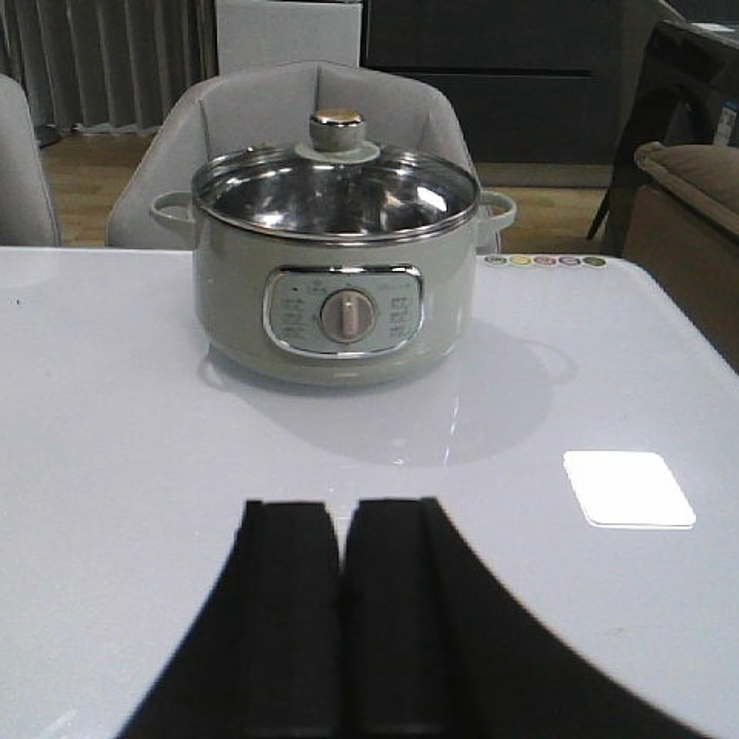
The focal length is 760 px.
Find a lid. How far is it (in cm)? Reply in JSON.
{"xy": [344, 188], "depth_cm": 59.6}
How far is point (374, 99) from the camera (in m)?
0.953
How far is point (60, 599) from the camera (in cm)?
43.3
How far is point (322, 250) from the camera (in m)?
0.537
